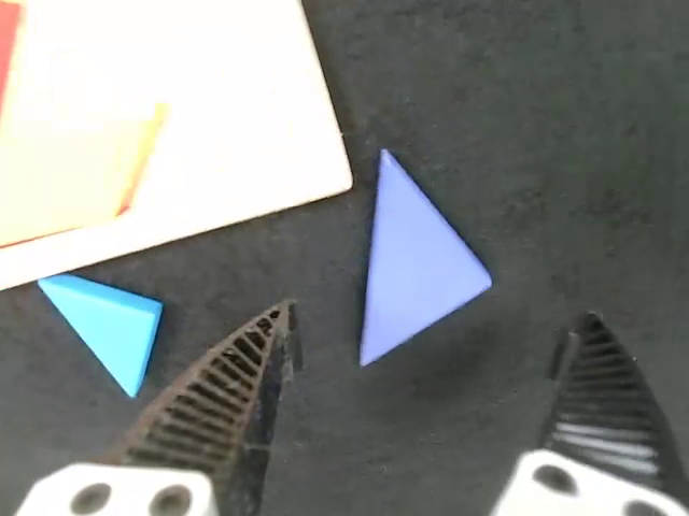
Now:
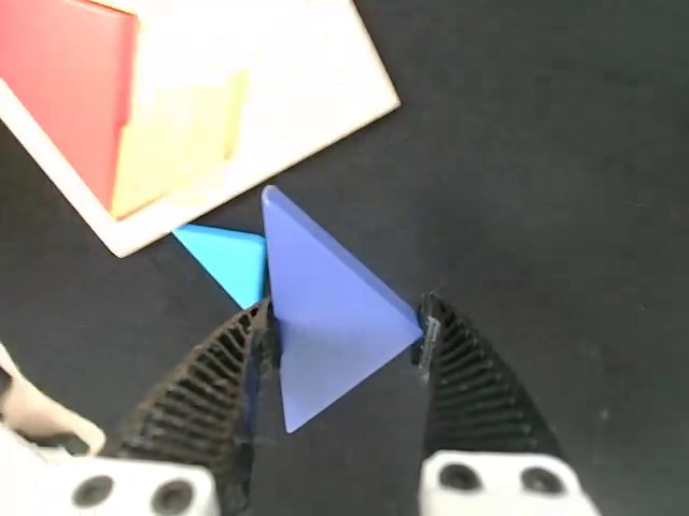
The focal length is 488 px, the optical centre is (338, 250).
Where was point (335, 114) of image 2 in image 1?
[275, 181]
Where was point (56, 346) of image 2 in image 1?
out of view
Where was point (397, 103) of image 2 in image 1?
[350, 184]
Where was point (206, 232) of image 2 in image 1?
[83, 289]
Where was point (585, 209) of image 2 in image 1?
[542, 338]
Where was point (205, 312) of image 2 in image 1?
[72, 373]
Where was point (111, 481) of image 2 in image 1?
on the gripper
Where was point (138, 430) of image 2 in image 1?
on the gripper
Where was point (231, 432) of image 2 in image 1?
on the gripper
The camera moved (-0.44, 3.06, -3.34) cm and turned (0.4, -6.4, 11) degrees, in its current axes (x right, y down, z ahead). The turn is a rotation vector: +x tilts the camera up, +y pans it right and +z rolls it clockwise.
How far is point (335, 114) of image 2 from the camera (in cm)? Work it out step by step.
Match in image 1: (275, 181)
Lens distortion: small
With the camera's turn undone = (275, 181) rotated by (-0.4, 6.4, -11) degrees = (318, 193)
Disparity in y = 193 - 114 = 79 px
Pixels from centre = 193 - 250 = -57 px
Depth = (focal length * move down - pixels from centre * move ahead) / disparity = (488 * 3.06 - (-57) * (-3.34)) / 79 = (1493.28 - 190.38) / 79 = 1302.9 / 79 = 16.5 cm
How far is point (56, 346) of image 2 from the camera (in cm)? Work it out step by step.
Match in image 1: out of view, so can't triangulate
Depth by eye ~ 21.2 cm
